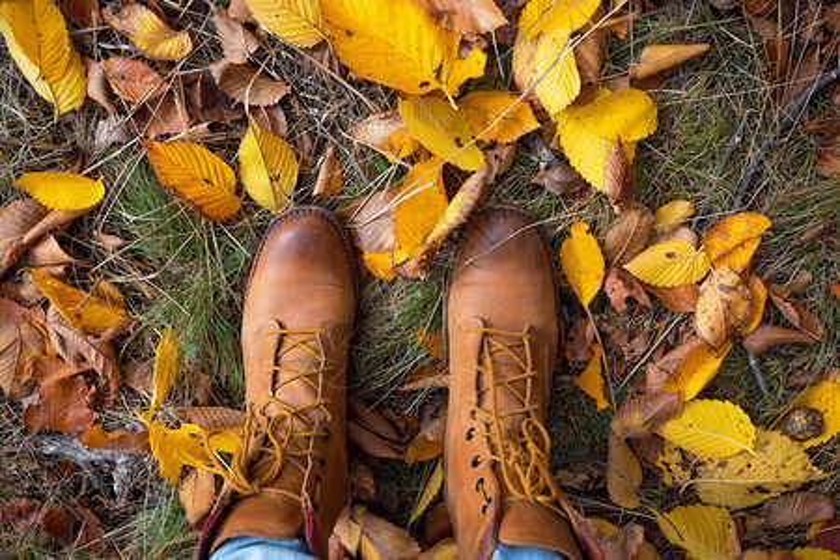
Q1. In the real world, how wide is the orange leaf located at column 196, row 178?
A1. 5cm.

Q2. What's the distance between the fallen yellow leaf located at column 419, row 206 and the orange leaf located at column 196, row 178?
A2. 19cm.

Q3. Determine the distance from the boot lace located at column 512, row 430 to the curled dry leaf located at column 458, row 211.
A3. 20cm.

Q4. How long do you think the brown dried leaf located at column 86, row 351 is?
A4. 9cm.

